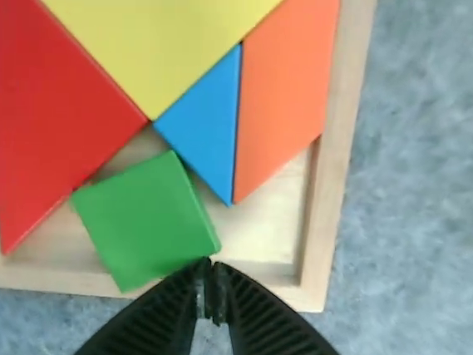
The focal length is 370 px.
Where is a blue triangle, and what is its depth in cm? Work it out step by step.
Position in the image: (208, 134)
Edges: (157, 120), (237, 125)
Apparent span = sqrt((237 - 157)**2 + (125 - 120)**2) = 80 px
Actual span ~ 2.3 cm
Distance = focal length * actual span / apparent span = 370 * 2.3 / 80 = 10.6 cm
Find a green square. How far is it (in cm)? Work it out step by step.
Position in the image: (141, 219)
Edges: (94, 245), (198, 197)
Apparent span = sqrt((198 - 94)**2 + (245 - 197)**2) = 115 px
Actual span ~ 3.7 cm
Distance = focal length * actual span / apparent span = 370 * 3.7 / 115 = 11.9 cm
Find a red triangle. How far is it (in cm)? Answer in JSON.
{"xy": [41, 125], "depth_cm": 11.0}
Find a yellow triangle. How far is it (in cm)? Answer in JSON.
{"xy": [155, 42], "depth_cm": 10.3}
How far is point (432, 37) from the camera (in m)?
0.110
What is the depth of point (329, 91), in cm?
10.8
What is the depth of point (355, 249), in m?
0.131
